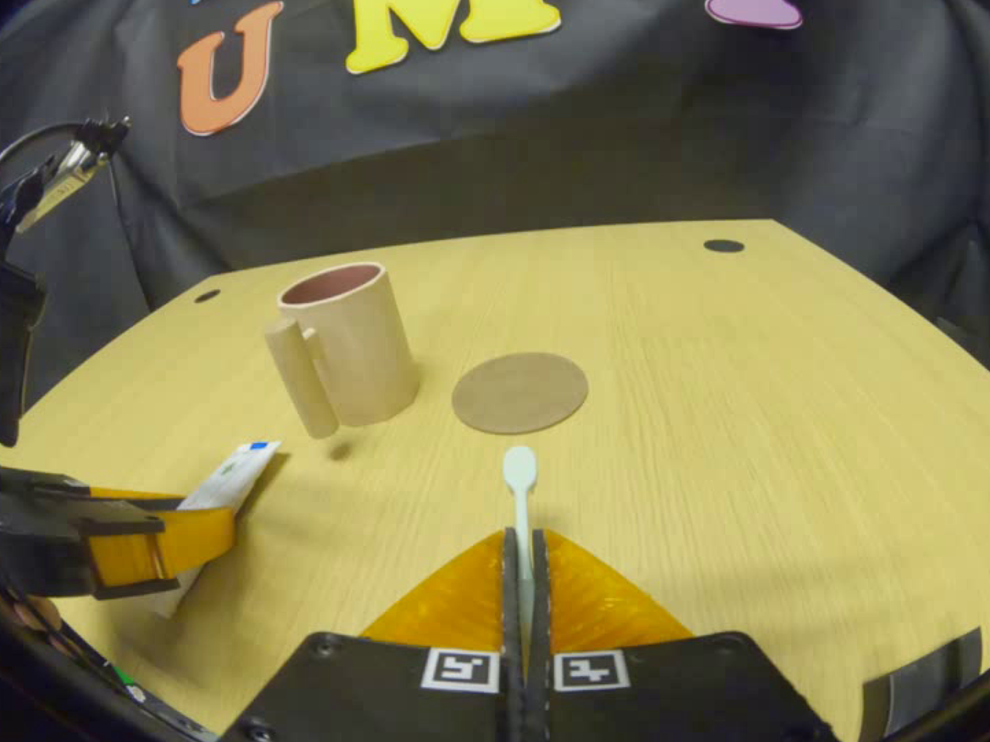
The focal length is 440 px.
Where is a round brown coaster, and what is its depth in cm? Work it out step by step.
Location: (524, 390)
Edge pixels: (453, 392), (587, 392)
Apparent span = 587 − 453 = 134 px
Actual span ≈ 8.9 cm
Depth = focal length × actual span / apparent span = 440 × 8.9 / 134 = 29.2 cm
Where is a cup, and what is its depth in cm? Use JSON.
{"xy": [342, 355], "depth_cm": 24.0}
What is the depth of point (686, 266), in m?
0.460
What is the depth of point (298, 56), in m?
0.523
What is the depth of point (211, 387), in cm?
34.0
